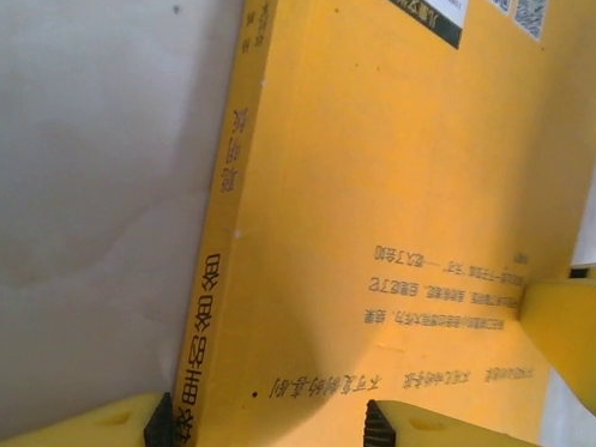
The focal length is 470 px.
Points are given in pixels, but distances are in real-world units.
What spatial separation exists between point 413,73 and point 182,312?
74 millimetres

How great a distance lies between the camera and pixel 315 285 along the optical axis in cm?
9.8

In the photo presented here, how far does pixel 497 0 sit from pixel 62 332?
5.15 inches

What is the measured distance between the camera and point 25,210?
0.238 feet

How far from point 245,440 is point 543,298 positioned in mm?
105

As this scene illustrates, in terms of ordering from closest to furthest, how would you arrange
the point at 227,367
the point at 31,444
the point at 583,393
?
the point at 31,444 < the point at 227,367 < the point at 583,393

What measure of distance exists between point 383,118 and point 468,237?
0.153 feet

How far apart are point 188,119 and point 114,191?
2.0cm

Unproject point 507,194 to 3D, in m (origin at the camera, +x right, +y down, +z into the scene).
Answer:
(0.061, -0.008, 0.143)

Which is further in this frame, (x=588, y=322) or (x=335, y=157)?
(x=588, y=322)

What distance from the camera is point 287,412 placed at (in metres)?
0.096

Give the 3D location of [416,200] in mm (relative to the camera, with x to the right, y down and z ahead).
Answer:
(29, -5, 116)

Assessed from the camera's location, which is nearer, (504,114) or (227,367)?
(227,367)

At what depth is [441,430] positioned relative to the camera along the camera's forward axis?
7.5 centimetres

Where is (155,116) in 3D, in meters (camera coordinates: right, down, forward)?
(-0.026, -0.019, 0.085)

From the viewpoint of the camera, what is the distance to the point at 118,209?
8.2 centimetres

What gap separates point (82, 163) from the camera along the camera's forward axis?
0.078 m

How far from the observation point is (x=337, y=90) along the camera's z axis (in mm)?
98

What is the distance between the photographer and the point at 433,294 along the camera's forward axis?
0.124 meters

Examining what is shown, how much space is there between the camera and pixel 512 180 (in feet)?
0.472

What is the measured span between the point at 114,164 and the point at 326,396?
6.6cm

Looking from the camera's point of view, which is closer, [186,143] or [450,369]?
[186,143]

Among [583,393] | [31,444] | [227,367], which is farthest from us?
[583,393]
